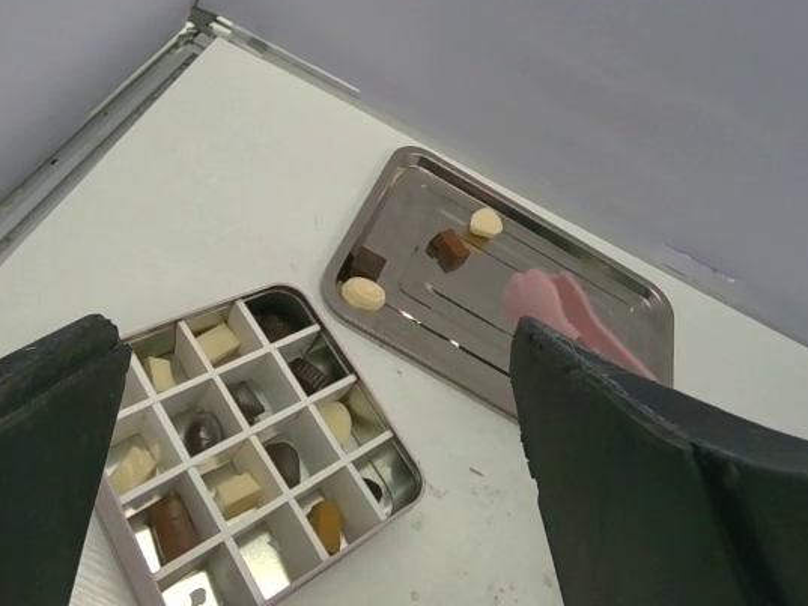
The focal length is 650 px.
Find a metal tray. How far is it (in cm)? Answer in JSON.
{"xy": [223, 575], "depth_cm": 37.2}
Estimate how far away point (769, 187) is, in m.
0.69
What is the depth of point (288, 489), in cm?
39.5
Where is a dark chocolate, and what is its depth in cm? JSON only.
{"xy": [282, 451], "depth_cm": 43.1}
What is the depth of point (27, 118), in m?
0.54
